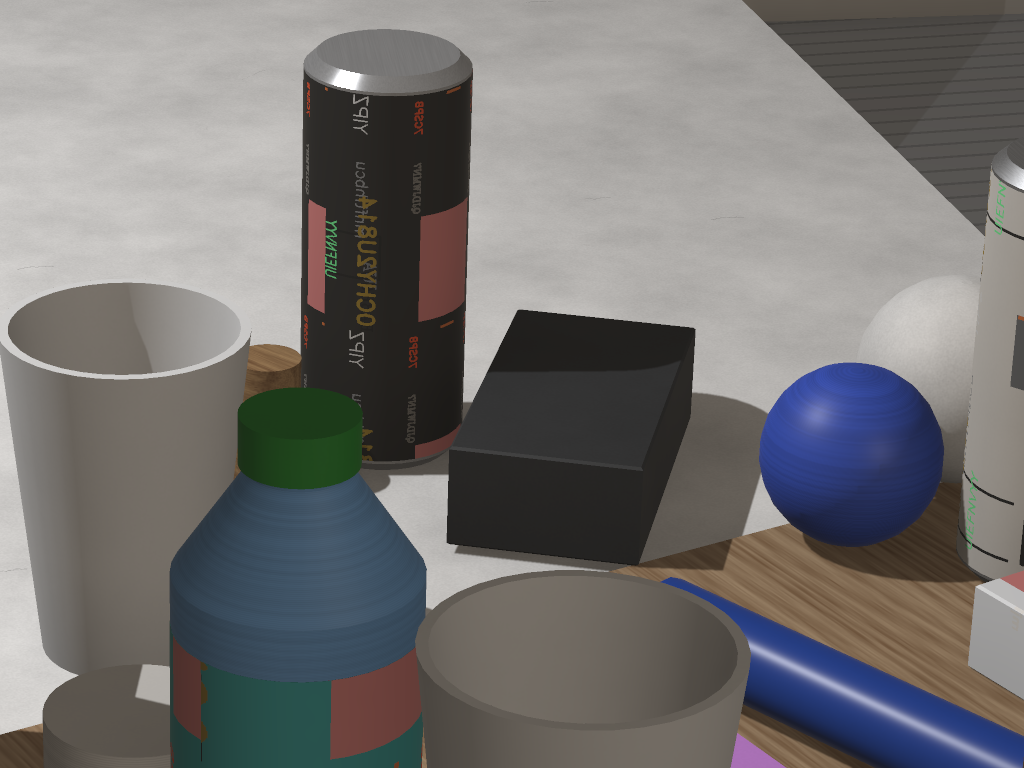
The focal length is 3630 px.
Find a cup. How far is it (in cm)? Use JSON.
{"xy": [118, 451], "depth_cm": 99.7}
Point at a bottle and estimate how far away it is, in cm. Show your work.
Pixel: (296, 605)
Edge pixels: (170, 577), (426, 577)
Span in the image = 426 - 170 = 256 px
Physical span ≈ 6.2 cm
Distance from the camera = focal length * physical span / span in the image = 3630 * 6.2 / 256 = 87.9 cm
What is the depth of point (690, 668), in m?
0.856
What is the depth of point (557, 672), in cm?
86.9
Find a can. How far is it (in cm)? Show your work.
Pixel: (387, 236)
Edge pixels: (383, 469), (388, 29)
Span in the image = sqrt((388 - 383)^2 + (469 - 29)^2) = 440 px
Physical span ≈ 14.0 cm
Distance from the camera = focal length * physical span / span in the image = 3630 * 14.0 / 440 = 115.5 cm
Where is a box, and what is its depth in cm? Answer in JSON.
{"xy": [571, 437], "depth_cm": 111.1}
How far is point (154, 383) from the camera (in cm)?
98.8
